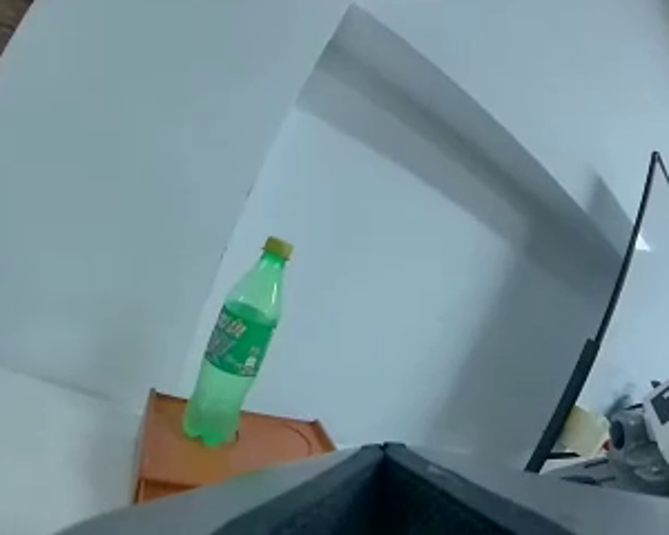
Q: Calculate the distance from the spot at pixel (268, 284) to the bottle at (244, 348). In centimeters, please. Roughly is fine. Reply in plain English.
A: Going straight from the spot at pixel (268, 284) to the bottle at (244, 348) covers 7 cm.
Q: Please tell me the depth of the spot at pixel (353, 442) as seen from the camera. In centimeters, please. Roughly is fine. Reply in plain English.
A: The z-distance from the camera to the spot at pixel (353, 442) is 83 cm.
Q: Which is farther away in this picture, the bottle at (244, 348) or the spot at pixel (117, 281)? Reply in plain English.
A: Of the bottle at (244, 348) and the spot at pixel (117, 281), the more remote from the camera is the spot at pixel (117, 281).
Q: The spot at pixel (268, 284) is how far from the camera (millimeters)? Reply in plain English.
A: The spot at pixel (268, 284) has a depth from the camera of 347 mm.
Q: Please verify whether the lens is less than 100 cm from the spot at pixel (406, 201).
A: yep
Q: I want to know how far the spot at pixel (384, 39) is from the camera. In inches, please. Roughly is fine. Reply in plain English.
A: In this image, the depth of the spot at pixel (384, 39) is roughly 22 in.
